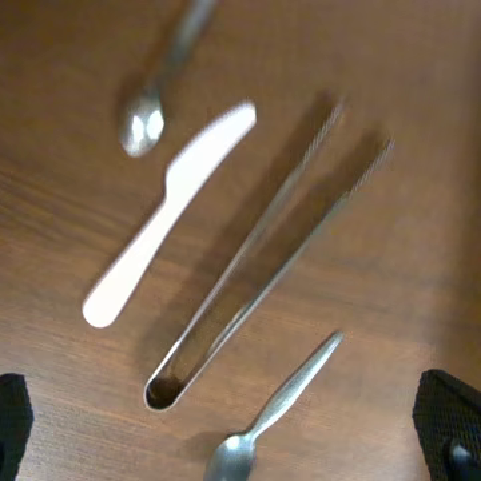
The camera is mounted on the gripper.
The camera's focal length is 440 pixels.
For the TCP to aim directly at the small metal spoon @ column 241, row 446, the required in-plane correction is 10 mm to the right and 172 mm down.
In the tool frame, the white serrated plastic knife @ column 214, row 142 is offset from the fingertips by 8 mm to the left, 4 mm up and 221 mm forward.
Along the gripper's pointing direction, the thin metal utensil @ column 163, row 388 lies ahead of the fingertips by 143 mm.
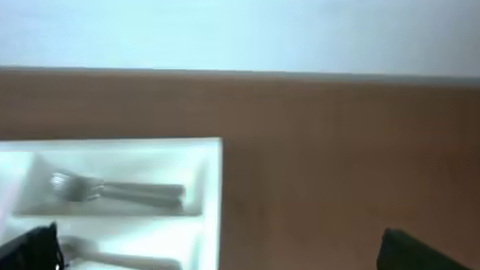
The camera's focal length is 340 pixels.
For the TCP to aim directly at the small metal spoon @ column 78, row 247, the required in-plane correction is 177 mm to the left and 250 mm down.
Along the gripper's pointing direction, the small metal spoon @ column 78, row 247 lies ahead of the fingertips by 245 mm.
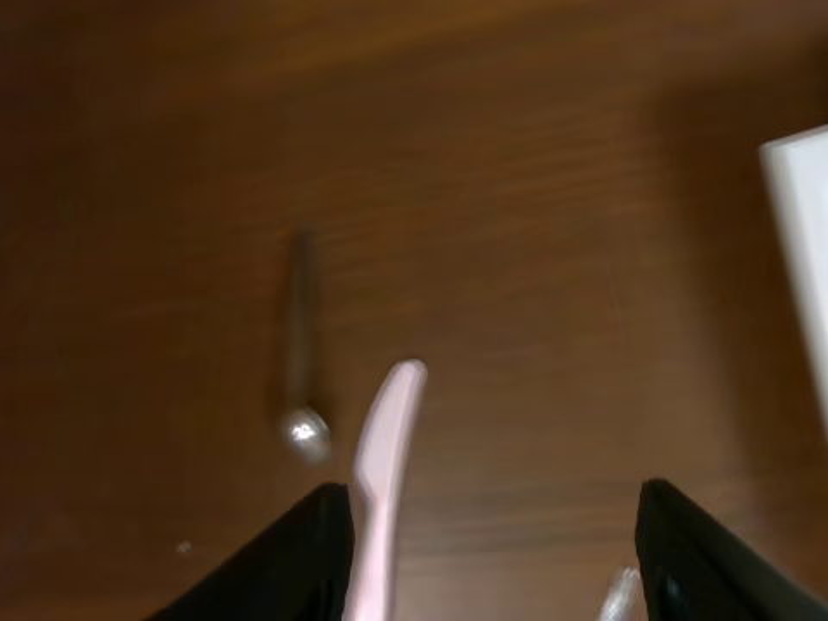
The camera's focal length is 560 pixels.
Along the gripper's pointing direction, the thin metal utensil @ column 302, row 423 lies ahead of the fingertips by 184 mm.
